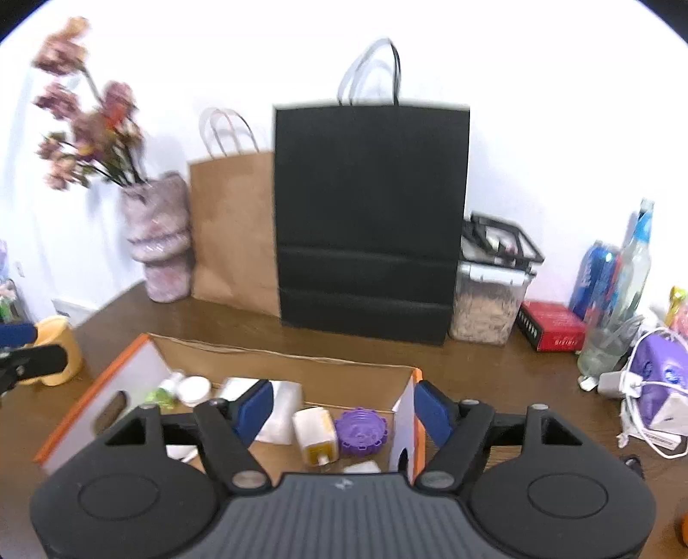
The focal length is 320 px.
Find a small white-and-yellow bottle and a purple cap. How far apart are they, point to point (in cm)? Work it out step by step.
Small white-and-yellow bottle: pixel (316, 434), depth ≈ 27.0 cm
Purple cap: pixel (360, 431), depth ≈ 29.1 cm
Offset across the image ≈ 4.1 cm
Depth offset = 29.1 − 27.0 = 2.1 cm
Straight-line distance = √(offset across the image² + depth offset²) = √(4.1² + 2.1²) = 4.6 cm
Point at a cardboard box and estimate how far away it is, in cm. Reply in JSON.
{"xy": [279, 365], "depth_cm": 33.0}
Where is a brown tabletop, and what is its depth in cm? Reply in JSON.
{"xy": [473, 365], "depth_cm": 40.6}
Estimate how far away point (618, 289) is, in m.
0.385
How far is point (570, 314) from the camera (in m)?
0.446
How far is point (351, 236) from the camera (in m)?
0.408
